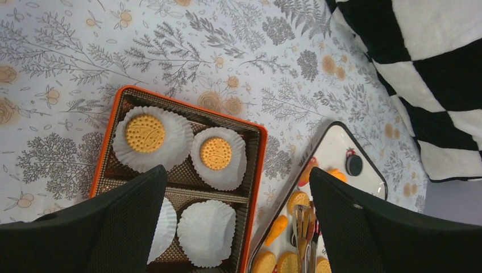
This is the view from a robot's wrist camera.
Which way, left or right, should the robot turn its wrist to bring the golden cookie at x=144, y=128 to the middle of the picture?
left
After rotating the frame by 180°, which direction from the golden cookie, left or right, would you look to find the white paper cup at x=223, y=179?
left
